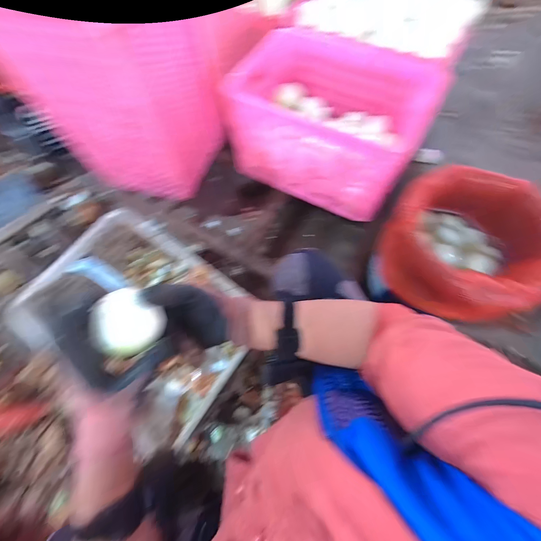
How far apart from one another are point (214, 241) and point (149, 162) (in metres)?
0.303

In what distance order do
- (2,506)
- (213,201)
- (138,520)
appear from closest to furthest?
(138,520), (2,506), (213,201)

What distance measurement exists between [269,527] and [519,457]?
0.686 feet

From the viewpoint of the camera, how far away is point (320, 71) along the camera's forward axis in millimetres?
816

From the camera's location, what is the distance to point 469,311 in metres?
0.534

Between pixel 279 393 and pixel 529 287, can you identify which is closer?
pixel 529 287

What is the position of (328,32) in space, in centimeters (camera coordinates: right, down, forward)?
(17.0, -70.2, 73.8)

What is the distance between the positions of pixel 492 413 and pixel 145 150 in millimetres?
860

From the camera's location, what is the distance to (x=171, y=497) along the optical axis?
309mm

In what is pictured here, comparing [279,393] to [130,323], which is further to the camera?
[279,393]

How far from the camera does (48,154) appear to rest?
0.970 m

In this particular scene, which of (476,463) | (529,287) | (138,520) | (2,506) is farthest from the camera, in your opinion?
(2,506)

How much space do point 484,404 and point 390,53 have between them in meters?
0.872

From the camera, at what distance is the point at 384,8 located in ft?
2.358

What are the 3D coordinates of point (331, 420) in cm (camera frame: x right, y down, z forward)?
(6.6, 16.2, 26.9)

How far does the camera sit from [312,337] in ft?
1.082

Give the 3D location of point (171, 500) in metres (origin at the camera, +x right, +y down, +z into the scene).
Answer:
(-0.121, 0.283, 0.308)

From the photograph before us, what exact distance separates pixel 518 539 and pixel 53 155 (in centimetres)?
142.0

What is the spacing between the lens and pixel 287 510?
0.226 m

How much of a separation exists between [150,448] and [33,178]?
1.028m

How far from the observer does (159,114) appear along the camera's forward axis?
630 mm

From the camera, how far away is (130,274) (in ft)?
2.430

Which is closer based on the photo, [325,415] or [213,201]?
[325,415]
